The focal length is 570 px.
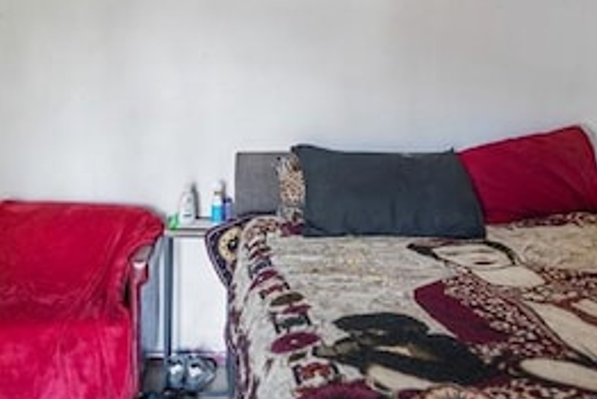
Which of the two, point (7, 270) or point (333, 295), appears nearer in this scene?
point (333, 295)

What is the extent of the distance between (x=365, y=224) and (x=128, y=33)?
4.67 feet

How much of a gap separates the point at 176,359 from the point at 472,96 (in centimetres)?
190

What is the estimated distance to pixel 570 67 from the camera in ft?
9.66

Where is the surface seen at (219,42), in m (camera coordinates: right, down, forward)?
(-0.39, -0.77, 2.68)

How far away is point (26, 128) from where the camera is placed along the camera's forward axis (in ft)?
8.60

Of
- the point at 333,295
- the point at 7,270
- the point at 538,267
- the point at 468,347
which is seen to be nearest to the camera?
the point at 468,347

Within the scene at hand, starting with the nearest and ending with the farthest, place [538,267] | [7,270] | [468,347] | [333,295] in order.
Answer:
[468,347]
[333,295]
[538,267]
[7,270]

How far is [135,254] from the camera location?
2300 millimetres

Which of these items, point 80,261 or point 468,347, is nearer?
point 468,347

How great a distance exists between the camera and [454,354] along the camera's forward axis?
129cm

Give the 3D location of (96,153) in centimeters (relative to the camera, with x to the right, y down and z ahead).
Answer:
(-99, -23, 269)

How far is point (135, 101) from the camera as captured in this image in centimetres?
267

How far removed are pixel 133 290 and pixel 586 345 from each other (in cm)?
148

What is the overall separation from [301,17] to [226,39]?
1.26 feet

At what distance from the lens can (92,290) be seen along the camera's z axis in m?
2.31

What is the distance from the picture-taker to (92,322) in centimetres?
204

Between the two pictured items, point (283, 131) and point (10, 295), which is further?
point (283, 131)

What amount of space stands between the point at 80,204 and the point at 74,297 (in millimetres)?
506

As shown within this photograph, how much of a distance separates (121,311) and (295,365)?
1.09m

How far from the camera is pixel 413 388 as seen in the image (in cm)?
113

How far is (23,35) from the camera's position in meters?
2.54

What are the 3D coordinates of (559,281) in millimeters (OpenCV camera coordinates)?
(751, 219, 1851)
